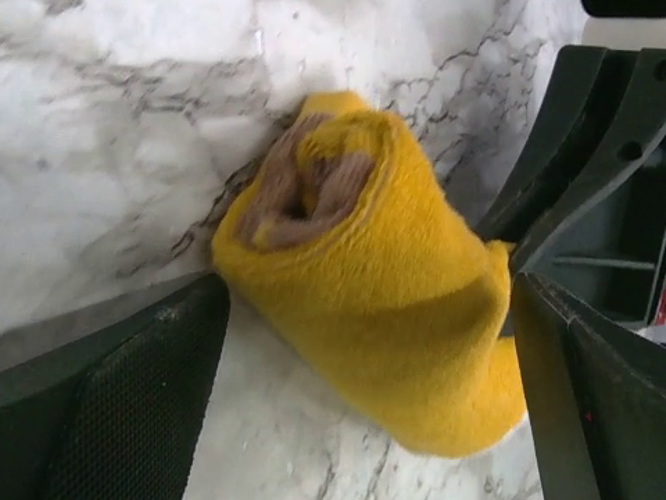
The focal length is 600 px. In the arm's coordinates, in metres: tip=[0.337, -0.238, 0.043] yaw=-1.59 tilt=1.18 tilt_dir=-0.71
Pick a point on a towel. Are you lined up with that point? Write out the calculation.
Towel: at (348, 252)
Where the gripper would land if lowered straight down: (367, 286)
Offset right in the image ≈ -0.013 m
Offset up in the image ≈ 0.011 m
Image right, in the arm's axes = (cos(yaw), sin(yaw)) = (cos(-1.59), sin(-1.59)) = (-0.019, -1.000)
Image up, in the arm's axes = (-sin(yaw), cos(yaw)) = (1.000, -0.019)
Move = offset right × image right + offset up × image up = -0.013 × (-0.019, -1.000) + 0.011 × (1.000, -0.019) = (0.011, 0.013) m
Goal = tip + move = (0.337, -0.238) + (0.011, 0.013) = (0.348, -0.225) m
Length of the move = √(0.011² + 0.013²) = 0.017 m
Lined up (within 0.02 m)? 0.017 < 0.02, so yes
